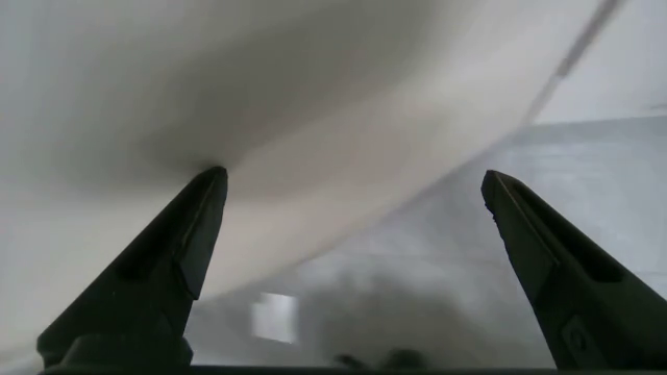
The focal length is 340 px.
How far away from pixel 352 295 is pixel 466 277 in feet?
0.747

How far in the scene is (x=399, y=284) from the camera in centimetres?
67.2

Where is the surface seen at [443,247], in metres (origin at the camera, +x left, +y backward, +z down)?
(-0.210, -0.648, 0.116)

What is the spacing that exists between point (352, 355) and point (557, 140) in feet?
1.830

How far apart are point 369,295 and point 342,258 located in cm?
9.3

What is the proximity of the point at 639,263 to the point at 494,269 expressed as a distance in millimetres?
208

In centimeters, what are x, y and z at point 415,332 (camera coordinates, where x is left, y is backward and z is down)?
(-15.7, -64.6, 27.9)

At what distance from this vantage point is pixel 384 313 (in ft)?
2.218

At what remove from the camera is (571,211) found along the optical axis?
0.570 m

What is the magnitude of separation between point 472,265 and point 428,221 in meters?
0.111

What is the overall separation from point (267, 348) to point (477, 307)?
1.538ft

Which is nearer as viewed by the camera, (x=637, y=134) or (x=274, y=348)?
(x=637, y=134)

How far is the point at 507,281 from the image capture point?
595 mm

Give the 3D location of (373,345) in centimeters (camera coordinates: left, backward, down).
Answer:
(-8.1, -67.5, 31.6)

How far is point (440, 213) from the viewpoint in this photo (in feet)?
2.152

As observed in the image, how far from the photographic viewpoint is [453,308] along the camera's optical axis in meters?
0.627

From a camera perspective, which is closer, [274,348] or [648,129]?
[648,129]

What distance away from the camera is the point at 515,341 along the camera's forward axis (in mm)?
580

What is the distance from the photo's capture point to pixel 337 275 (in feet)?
2.386

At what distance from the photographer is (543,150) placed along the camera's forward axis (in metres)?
0.595
